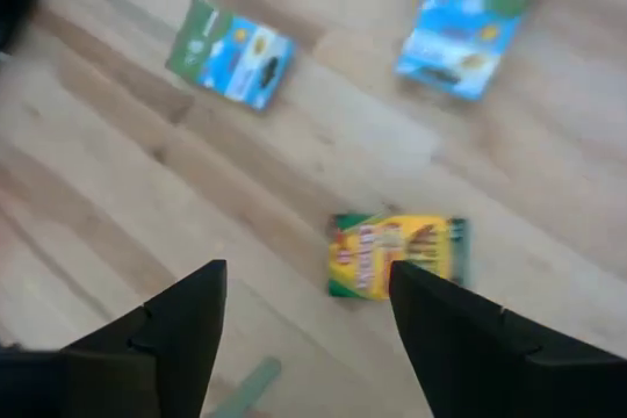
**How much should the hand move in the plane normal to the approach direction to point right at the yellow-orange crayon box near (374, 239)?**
right by 0.075 m, down by 0.079 m

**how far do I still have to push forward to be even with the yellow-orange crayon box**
roughly 0.195 m

